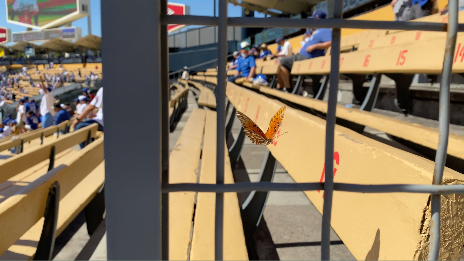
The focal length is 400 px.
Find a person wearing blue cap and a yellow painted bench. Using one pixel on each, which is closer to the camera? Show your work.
Person wearing blue cap: at (305, 51), depth: about 475.1 cm
Yellow painted bench: at (184, 175), depth: about 250.9 cm
Comparison: 250.9 < 475.1
Answer: yellow painted bench
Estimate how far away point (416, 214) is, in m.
1.394
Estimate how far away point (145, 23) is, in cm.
135.0
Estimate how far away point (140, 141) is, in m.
1.369
